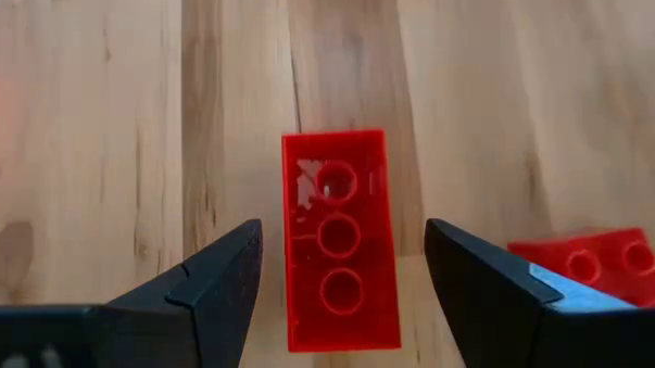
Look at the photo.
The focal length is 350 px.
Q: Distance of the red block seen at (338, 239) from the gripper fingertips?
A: Approx. 0.006 metres.
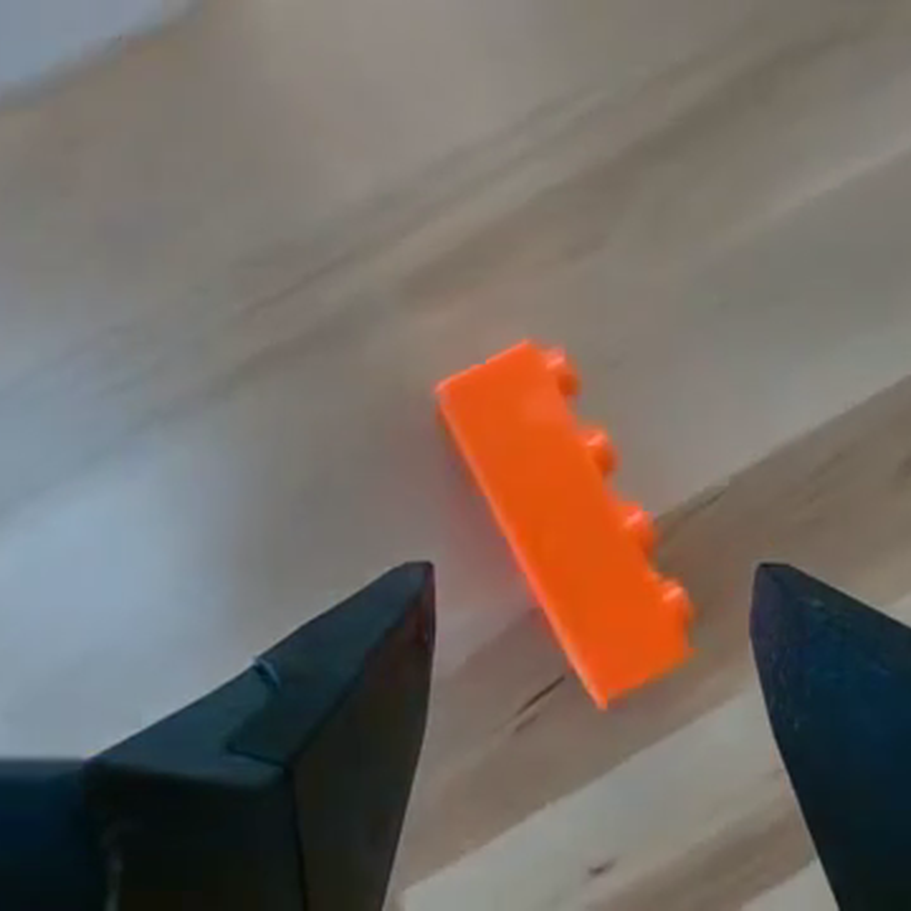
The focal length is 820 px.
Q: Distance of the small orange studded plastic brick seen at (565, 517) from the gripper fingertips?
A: Approx. 0.037 metres.
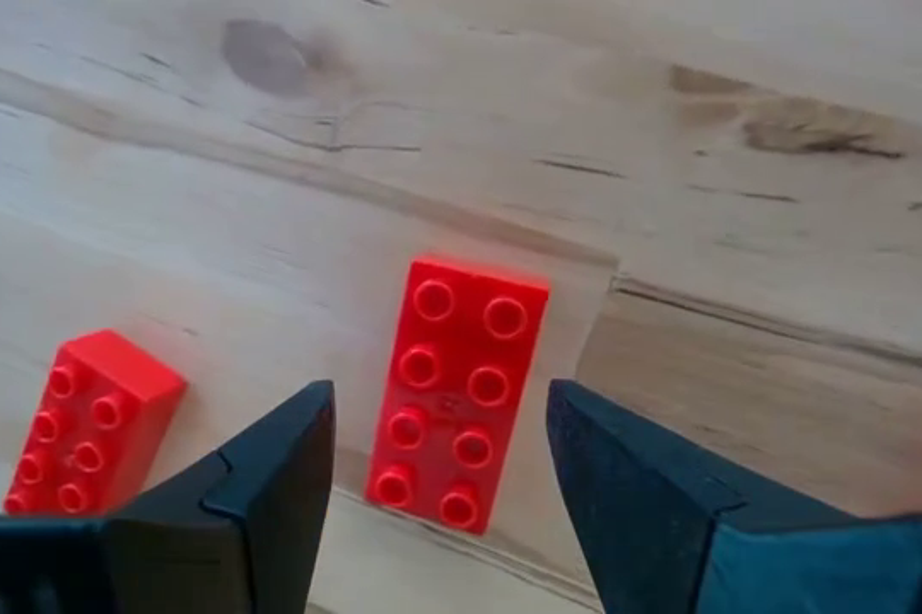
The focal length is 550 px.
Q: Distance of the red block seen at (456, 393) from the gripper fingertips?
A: Approx. 0.020 metres.
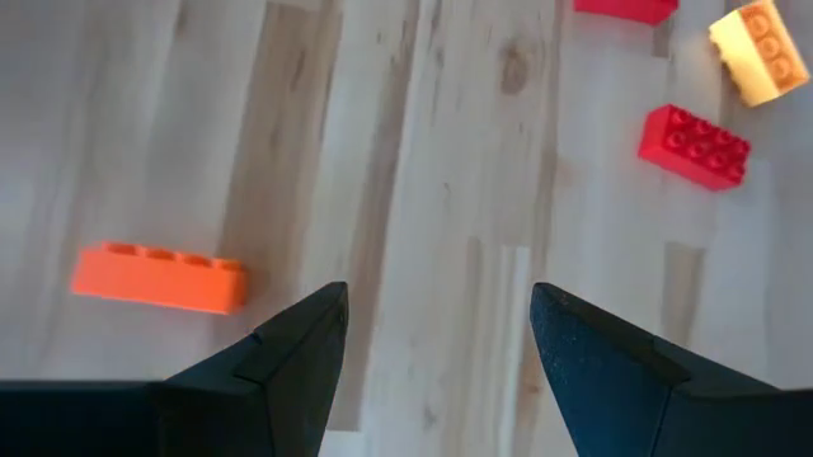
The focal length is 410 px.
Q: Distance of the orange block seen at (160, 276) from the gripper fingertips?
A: Approx. 0.139 metres.
